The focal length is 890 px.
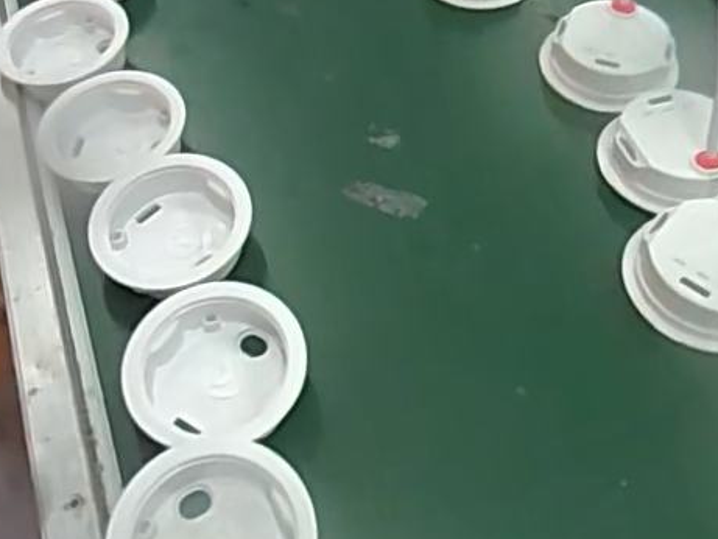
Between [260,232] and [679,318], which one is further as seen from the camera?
[260,232]

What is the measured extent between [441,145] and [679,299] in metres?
0.152

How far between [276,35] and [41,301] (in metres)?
0.208

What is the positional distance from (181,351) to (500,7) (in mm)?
283

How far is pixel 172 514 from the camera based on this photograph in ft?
1.151

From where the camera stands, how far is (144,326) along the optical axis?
379 mm

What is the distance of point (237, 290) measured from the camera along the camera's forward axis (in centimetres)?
38.3

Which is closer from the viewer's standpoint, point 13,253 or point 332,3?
point 13,253

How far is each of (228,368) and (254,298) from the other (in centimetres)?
3.3

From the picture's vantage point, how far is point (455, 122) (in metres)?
0.489

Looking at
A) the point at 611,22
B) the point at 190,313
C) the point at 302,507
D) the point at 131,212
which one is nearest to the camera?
the point at 302,507

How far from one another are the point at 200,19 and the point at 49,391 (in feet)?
0.820

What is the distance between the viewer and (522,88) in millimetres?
500

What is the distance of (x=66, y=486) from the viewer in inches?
13.90

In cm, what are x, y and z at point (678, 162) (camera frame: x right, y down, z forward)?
(14.9, -5.0, 41.8)

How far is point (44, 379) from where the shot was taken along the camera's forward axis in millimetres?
381

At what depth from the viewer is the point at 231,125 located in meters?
0.465

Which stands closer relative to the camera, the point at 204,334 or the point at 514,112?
the point at 204,334

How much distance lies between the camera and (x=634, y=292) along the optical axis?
405mm

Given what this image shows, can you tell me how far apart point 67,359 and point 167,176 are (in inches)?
3.86

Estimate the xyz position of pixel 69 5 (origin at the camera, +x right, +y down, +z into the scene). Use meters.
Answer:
(-0.167, -0.152, 0.498)

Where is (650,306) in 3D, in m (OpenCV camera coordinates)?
(0.127, 0.015, 0.399)

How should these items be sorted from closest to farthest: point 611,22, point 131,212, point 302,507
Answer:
1. point 302,507
2. point 131,212
3. point 611,22
